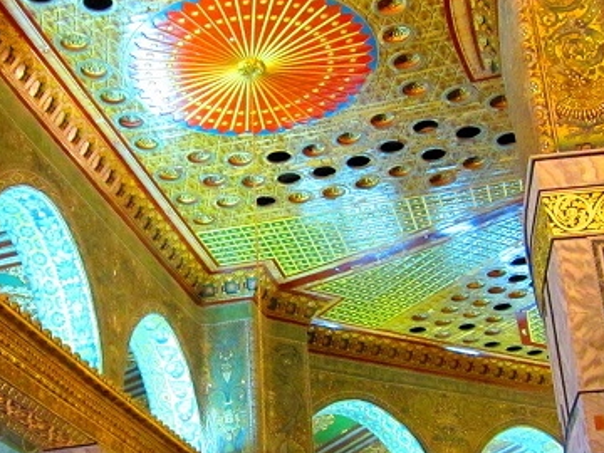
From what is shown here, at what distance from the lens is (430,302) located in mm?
11501

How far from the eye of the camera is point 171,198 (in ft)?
29.7

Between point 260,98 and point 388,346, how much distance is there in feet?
16.5

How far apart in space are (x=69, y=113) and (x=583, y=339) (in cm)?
421

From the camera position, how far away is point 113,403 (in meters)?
7.80

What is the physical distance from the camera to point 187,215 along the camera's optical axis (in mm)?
9344

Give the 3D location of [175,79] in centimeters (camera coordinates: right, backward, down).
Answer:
(-87, -759, -100)

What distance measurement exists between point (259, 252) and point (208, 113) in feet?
7.57

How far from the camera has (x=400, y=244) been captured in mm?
10093

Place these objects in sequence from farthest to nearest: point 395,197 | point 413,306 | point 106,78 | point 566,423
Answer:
point 413,306, point 395,197, point 106,78, point 566,423

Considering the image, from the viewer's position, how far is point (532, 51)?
17.8 feet

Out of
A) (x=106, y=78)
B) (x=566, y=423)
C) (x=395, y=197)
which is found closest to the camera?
(x=566, y=423)

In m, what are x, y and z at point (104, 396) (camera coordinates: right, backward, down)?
(-1.38, -7.67, 1.19)

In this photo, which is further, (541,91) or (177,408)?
(177,408)

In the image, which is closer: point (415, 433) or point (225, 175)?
point (225, 175)

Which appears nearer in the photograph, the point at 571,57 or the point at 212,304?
the point at 571,57

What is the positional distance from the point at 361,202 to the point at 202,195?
1341 mm

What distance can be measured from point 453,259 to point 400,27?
376cm

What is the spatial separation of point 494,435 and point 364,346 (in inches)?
74.8

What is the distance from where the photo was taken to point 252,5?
275 inches

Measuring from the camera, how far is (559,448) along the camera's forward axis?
43.0 ft

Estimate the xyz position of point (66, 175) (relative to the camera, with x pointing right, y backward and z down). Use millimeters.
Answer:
(-1670, -7794, -364)

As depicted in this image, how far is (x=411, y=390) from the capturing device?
40.4 ft
